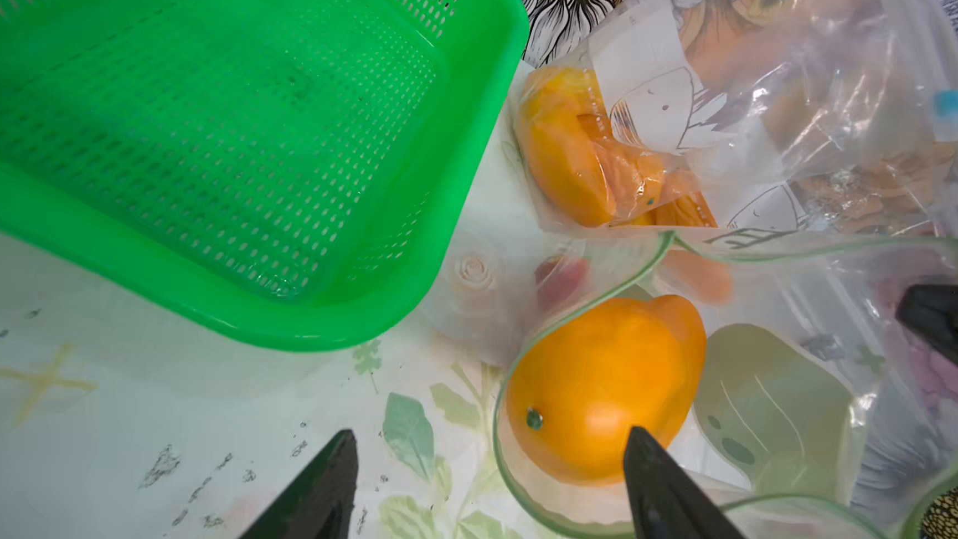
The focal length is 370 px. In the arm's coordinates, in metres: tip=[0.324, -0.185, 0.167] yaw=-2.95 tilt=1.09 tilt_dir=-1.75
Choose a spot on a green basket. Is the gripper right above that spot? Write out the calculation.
Green basket: pixel (243, 83)
Spot straight below the gripper: (334, 456)
Gap right in the picture: about -0.105 m
Gap up in the picture: about 0.216 m
Picture right, in the arm's axes = (cos(yaw), sin(yaw)) = (cos(-2.95), sin(-2.95)) = (-0.982, -0.190)
Picture up, in the arm's axes = (-sin(yaw), cos(yaw)) = (0.190, -0.982)
Move = gap right * picture right + gap up * picture up = -0.105 * (-0.982, -0.190) + 0.216 * (0.190, -0.982) = (0.144, -0.192) m
Target = tip + move = (0.324, -0.185) + (0.144, -0.192) = (0.468, -0.377) m
Distance to move = sqrt(0.144^2 + (-0.192)^2) = 0.240 m
Lined up (within 0.02 m)? 0.240 >= 0.02, so no
